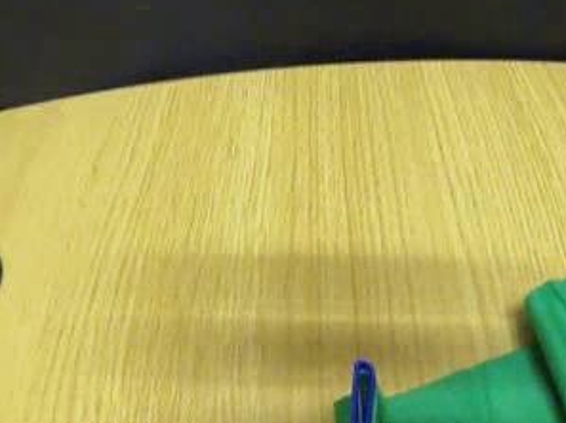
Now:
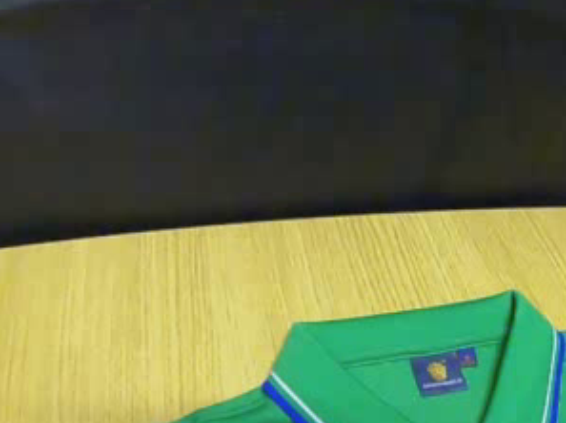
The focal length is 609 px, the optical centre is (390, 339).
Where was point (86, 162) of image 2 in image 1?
out of view
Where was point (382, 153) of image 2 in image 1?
out of view
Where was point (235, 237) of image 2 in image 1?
out of view
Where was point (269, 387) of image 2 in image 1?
out of view
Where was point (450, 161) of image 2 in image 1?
out of view
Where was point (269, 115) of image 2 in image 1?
out of view
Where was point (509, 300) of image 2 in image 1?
out of view
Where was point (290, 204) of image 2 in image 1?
out of view
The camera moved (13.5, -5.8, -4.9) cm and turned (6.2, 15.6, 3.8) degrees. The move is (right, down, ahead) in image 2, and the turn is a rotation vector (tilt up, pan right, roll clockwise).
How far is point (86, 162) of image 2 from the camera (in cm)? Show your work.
Match in image 1: out of view, so can't triangulate
Depth by eye ~ 32.3 cm
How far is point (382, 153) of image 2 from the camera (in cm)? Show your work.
Match in image 1: out of view, so can't triangulate
Depth by eye ~ 38.7 cm
